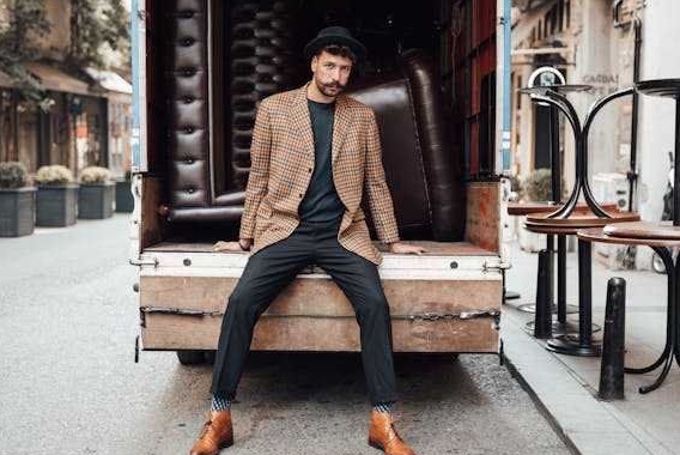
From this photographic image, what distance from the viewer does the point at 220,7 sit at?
223 inches

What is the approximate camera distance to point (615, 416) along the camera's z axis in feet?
14.6

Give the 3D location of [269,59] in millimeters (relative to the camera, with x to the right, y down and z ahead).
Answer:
(-544, -1307, 6103)

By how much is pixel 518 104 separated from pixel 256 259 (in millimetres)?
16241

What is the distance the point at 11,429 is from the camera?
4390mm

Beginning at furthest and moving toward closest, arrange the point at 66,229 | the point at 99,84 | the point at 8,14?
the point at 99,84 → the point at 8,14 → the point at 66,229

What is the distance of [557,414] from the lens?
449 centimetres

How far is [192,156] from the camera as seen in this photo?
5222 millimetres

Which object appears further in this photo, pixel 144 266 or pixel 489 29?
pixel 489 29

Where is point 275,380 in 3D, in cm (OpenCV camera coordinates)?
(-44, 104, 541)

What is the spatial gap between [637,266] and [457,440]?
689cm

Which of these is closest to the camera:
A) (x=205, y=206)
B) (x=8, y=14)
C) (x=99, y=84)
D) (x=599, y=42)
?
(x=205, y=206)

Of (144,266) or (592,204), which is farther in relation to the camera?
(592,204)

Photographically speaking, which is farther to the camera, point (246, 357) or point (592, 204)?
point (592, 204)

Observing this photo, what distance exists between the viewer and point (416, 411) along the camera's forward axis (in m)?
4.78

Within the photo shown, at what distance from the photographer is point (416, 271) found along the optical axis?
14.4 feet

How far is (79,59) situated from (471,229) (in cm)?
2210

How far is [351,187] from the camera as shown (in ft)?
14.6

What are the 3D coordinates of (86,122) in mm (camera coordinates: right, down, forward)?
(-9118, -3771, 28138)

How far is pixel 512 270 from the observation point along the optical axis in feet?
34.9

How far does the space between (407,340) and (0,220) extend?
13.2 metres

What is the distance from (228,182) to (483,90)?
6.35ft

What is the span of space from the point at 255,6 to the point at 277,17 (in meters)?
0.18
